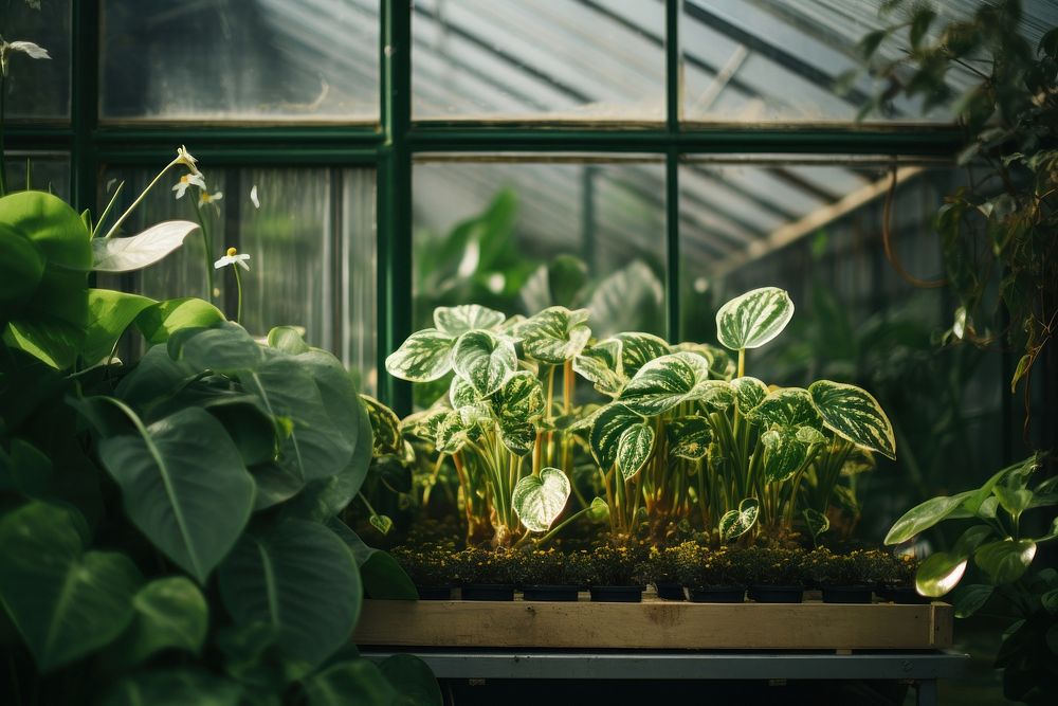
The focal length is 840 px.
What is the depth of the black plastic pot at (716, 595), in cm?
213.5
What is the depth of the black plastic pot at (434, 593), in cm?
218.2
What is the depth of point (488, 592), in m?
2.178
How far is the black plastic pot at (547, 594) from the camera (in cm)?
214.6
